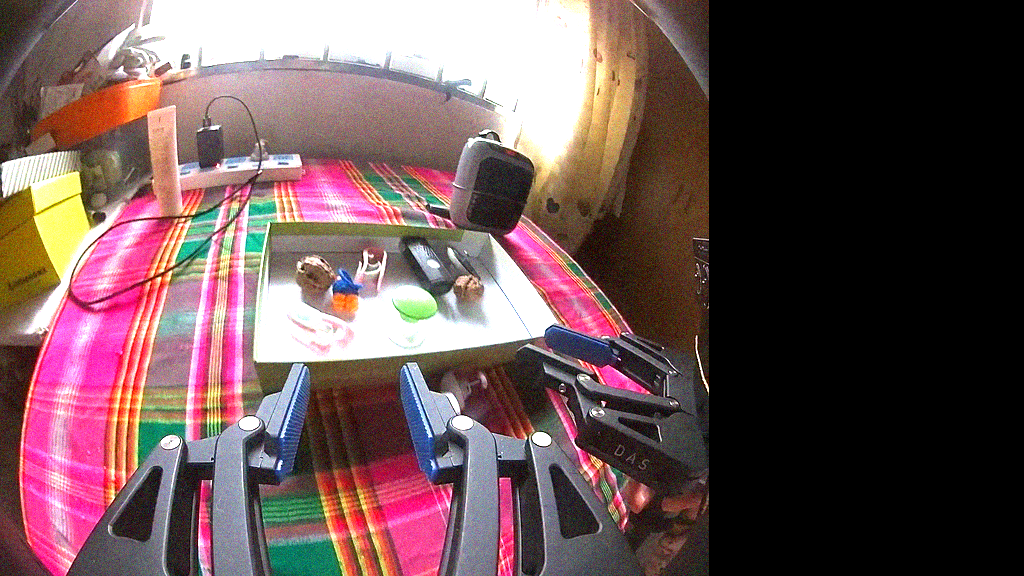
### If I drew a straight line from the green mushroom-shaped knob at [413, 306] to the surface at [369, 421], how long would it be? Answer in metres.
0.082 meters

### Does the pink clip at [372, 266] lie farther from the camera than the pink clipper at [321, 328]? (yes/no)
yes

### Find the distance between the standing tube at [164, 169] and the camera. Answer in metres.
0.244 meters

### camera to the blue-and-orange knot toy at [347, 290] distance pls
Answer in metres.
0.210 meters

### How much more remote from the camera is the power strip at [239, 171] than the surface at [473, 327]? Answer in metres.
0.138 meters

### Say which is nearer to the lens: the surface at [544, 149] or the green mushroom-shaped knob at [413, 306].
the green mushroom-shaped knob at [413, 306]

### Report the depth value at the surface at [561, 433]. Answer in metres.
0.154 meters

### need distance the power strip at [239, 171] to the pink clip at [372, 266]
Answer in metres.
0.284 meters

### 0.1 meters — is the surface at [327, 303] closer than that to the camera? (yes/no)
no

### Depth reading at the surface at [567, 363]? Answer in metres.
0.112 meters

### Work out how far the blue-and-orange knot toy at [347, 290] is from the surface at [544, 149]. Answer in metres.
0.789 meters

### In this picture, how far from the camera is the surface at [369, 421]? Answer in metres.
0.157 meters

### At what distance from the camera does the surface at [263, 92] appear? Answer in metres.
0.426 meters

